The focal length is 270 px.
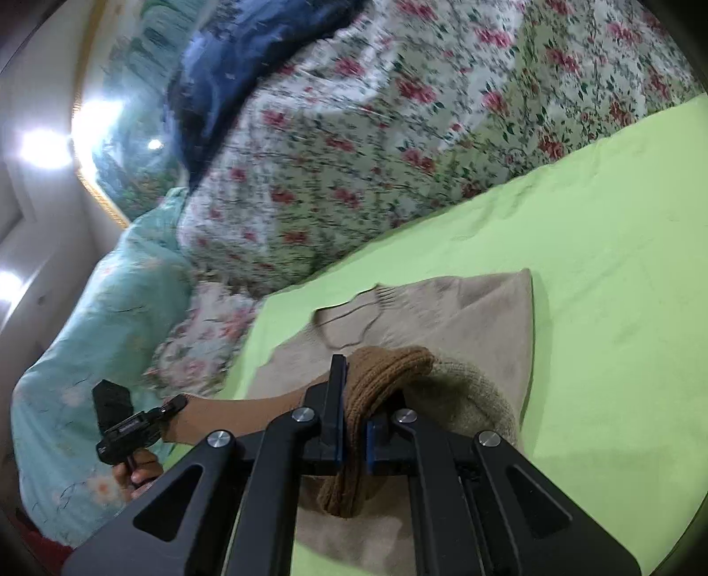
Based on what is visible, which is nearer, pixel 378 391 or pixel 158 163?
pixel 378 391

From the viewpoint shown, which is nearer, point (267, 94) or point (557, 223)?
point (557, 223)

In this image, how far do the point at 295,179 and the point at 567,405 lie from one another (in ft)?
1.542

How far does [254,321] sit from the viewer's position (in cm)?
68.3

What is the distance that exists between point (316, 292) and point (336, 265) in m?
0.067

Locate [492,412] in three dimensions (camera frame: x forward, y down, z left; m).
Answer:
(0.105, 0.055, -0.066)

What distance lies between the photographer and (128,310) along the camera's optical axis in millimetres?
581

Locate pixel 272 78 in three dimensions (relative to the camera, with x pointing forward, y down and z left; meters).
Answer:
(0.334, -0.353, 0.128)

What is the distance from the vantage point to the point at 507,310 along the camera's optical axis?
0.221 meters

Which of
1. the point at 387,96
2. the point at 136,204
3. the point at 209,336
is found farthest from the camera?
the point at 136,204

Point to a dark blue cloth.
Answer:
(248, 66)

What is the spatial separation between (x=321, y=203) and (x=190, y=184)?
15.43 inches

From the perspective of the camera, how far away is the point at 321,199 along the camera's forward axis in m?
0.463

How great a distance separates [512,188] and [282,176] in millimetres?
361

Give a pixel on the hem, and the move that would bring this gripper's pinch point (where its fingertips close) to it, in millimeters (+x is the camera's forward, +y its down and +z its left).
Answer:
(380, 377), offset (-39, -8, -9)

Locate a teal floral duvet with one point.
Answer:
(110, 310)

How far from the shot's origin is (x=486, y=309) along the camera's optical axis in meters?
0.239

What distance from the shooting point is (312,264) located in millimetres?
593

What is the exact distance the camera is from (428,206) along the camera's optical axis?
1.347 ft

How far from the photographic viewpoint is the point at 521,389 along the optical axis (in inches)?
6.70
